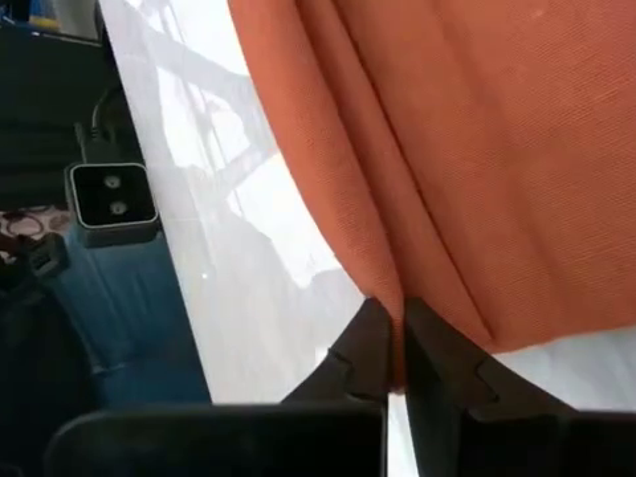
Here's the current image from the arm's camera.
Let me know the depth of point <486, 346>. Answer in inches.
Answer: 4.2 inches
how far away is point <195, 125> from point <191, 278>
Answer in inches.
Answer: 3.4 inches
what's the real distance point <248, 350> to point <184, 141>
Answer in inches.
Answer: 4.7 inches
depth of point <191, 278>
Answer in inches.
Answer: 10.1 inches
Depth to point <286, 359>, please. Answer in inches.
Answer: 7.3 inches
